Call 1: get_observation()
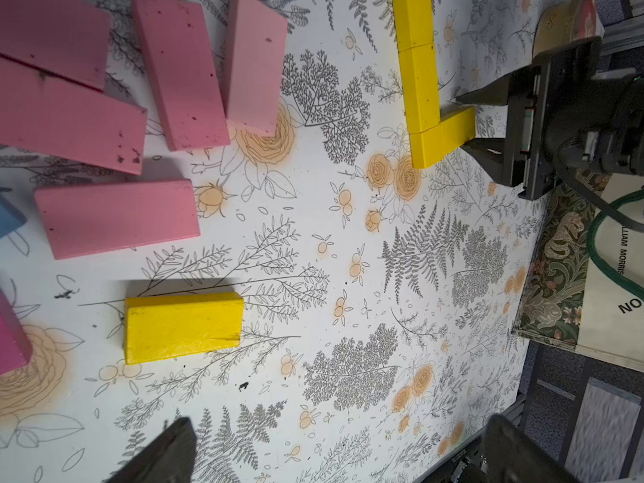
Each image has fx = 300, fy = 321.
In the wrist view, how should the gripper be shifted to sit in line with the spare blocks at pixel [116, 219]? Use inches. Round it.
Left: 4 inches, then up: 2 inches

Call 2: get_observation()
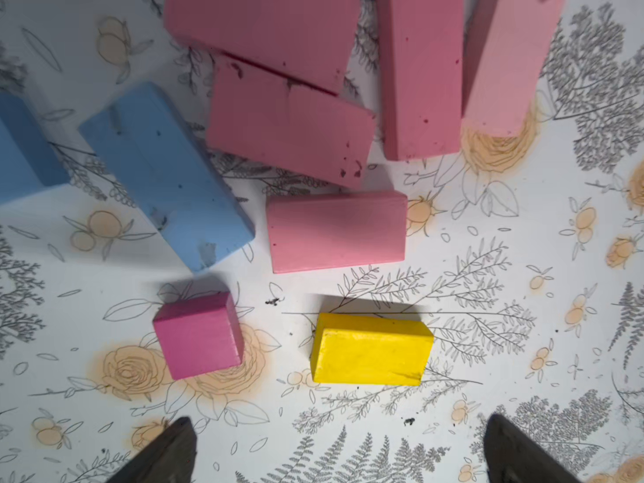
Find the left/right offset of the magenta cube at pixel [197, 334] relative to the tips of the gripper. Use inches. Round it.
Left: 2 inches

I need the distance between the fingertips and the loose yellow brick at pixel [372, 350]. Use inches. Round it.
2 inches

